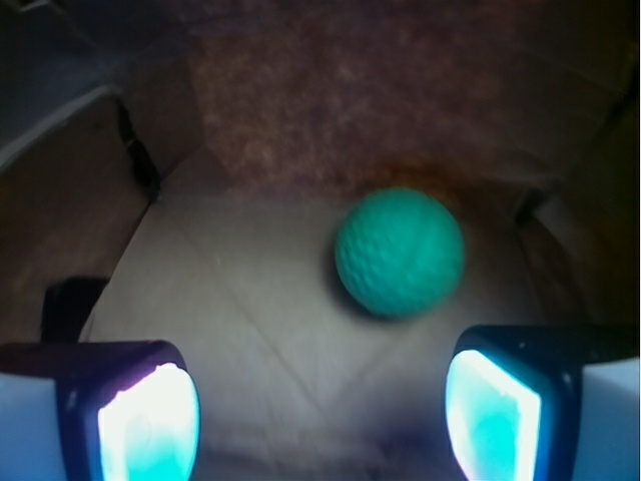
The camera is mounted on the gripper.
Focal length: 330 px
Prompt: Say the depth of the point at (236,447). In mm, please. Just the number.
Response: 87

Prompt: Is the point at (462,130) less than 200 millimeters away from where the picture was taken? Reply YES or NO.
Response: YES

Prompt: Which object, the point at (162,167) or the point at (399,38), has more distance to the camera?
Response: point at (162,167)

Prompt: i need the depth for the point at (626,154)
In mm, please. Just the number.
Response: 82

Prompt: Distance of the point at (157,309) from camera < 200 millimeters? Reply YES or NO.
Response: YES

